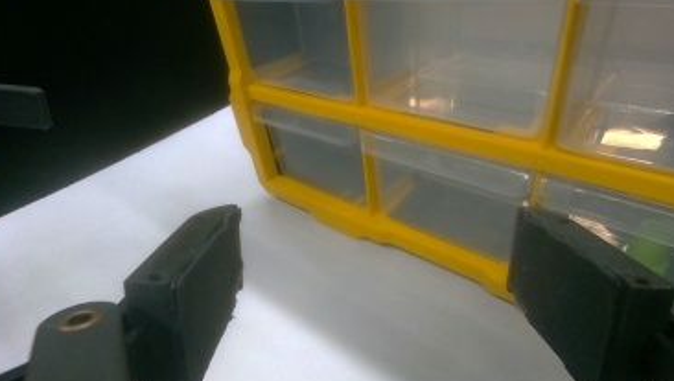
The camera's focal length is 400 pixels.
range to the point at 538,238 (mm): 87
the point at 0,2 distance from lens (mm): 416
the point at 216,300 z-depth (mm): 80
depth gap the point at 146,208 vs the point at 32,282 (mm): 71
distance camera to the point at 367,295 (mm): 293
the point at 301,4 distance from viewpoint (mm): 268
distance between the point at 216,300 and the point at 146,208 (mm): 390
